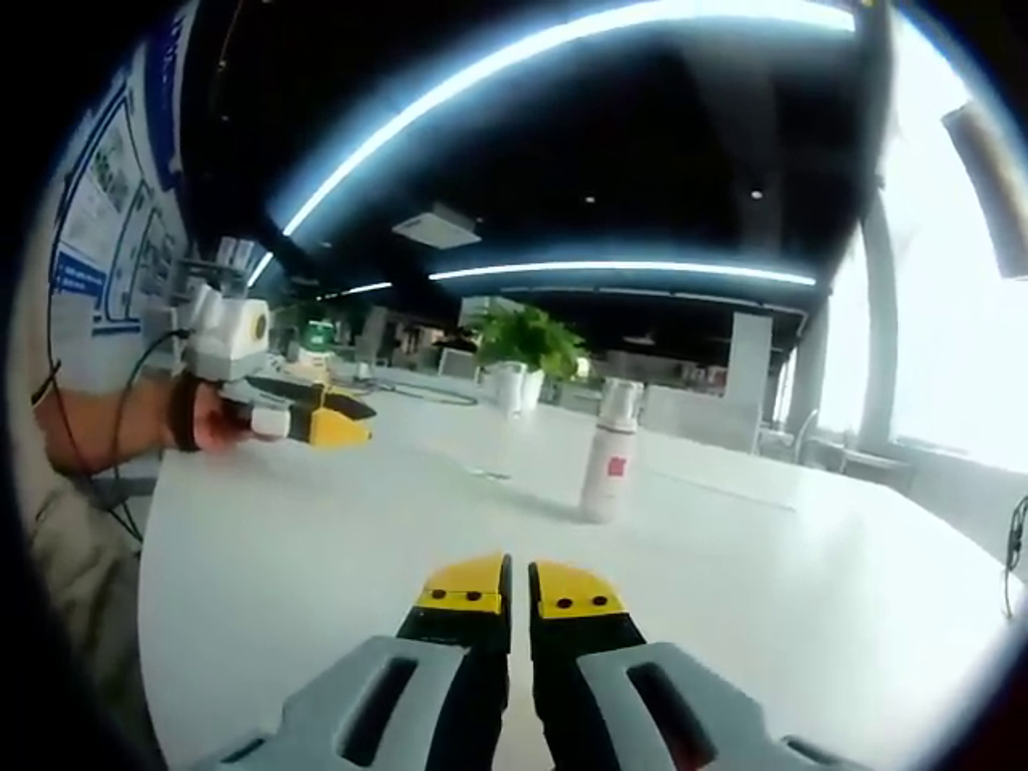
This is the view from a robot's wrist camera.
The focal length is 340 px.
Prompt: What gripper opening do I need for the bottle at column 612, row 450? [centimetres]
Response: 3.5 centimetres

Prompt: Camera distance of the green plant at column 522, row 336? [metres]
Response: 0.921 metres

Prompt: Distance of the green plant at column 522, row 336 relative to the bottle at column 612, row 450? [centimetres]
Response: 69.1 centimetres

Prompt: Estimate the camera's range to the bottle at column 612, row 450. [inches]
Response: 10.5 inches

